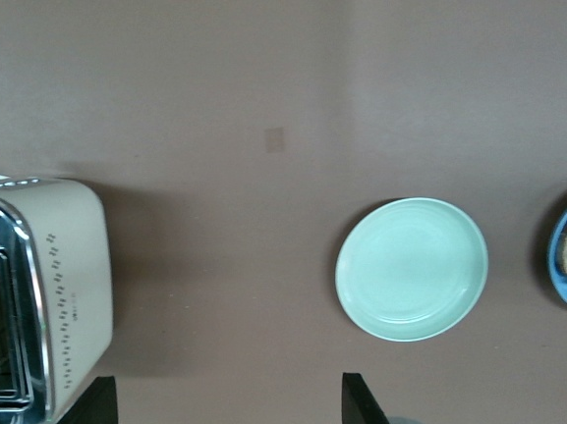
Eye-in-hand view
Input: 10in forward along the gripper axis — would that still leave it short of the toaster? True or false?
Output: false
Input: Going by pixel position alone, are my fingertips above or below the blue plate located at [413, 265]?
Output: below
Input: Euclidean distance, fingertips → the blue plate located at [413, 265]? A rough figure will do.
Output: roughly 16in
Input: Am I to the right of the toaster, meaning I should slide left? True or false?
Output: true
